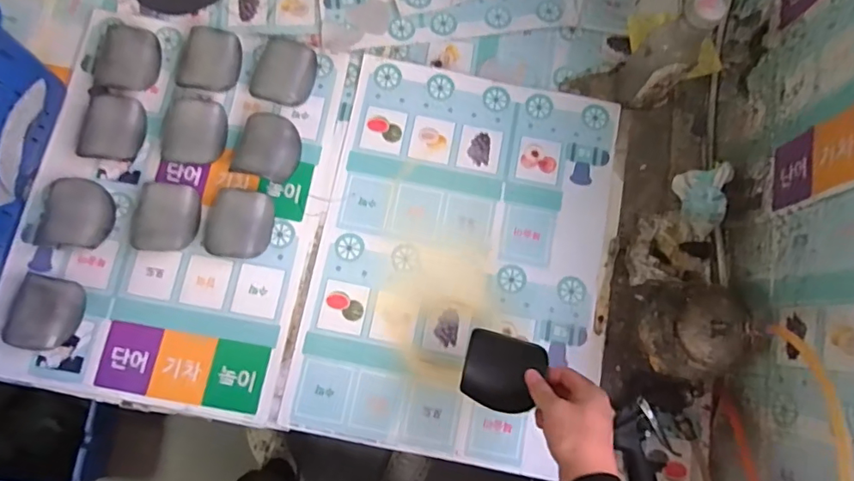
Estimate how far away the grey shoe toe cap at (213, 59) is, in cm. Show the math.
Edges: (217, 28), (204, 90)
Real size ≈ 8.9 cm
Apparent size = √((217 − 204)² + (90 − 28)²) = 63 px
Focal length ≈ 520 px
Depth = focal length × real size / apparent size = 520 × 8.9 / 63 = 73.5 cm
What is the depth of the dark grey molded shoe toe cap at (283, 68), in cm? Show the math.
Edges: (294, 40), (276, 103)
Real size ≈ 9.3 cm
Apparent size = √((294 − 276)² + (103 − 40)²) = 66 px
Depth = focal length × real size / apparent size = 520 × 9.3 / 66 = 73.3 cm
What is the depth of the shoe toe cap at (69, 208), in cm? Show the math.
Edges: (40, 216), (115, 216)
Real size ≈ 10.0 cm
Apparent size = 115 − 40 = 75 px
Depth = focal length × real size / apparent size = 520 × 10.0 / 75 = 69.3 cm
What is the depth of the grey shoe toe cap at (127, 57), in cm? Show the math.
Edges: (95, 59), (162, 59)
Real size ≈ 9.5 cm
Apparent size = 162 − 95 = 67 px
Depth = focal length × real size / apparent size = 520 × 9.5 / 67 = 73.7 cm
